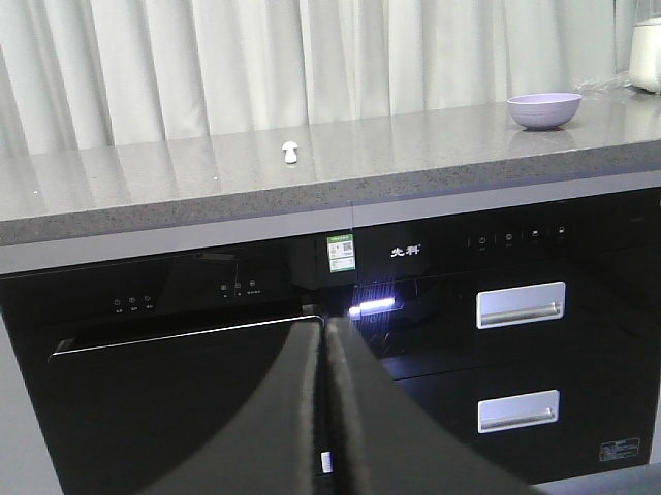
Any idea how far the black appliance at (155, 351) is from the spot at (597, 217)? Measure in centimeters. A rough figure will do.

79 cm

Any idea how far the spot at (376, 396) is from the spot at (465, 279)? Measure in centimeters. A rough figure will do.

87 cm

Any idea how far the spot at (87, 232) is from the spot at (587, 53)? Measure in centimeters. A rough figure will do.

137 cm

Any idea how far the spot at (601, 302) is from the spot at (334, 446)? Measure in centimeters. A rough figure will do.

100 cm

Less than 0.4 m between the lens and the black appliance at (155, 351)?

No

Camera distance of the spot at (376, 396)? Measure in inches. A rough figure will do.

3 in

